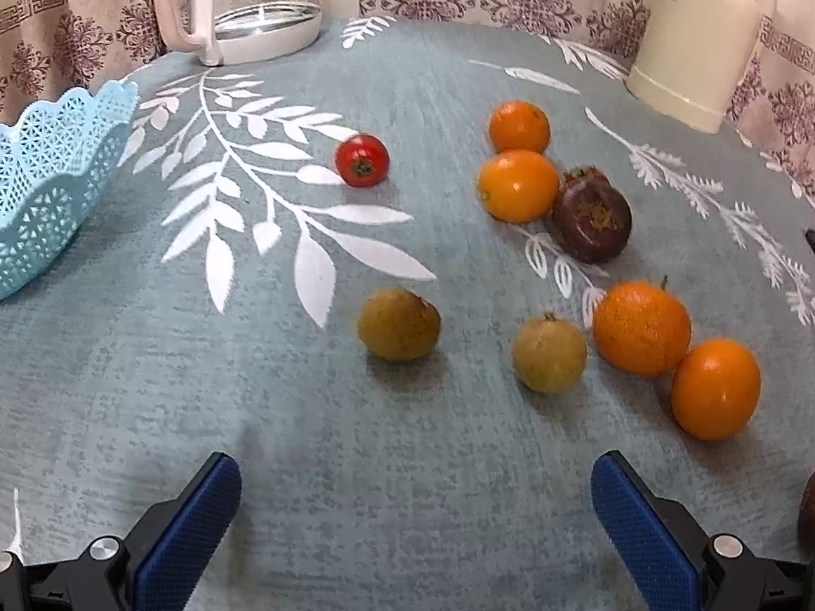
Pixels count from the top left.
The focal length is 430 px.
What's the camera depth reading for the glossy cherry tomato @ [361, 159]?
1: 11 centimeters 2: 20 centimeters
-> 2
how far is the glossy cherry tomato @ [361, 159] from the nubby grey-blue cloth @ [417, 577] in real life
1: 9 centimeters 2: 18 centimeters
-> 2
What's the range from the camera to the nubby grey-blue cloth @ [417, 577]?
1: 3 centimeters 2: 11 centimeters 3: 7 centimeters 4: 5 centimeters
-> 2
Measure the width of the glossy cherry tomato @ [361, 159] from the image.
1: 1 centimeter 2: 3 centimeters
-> 2
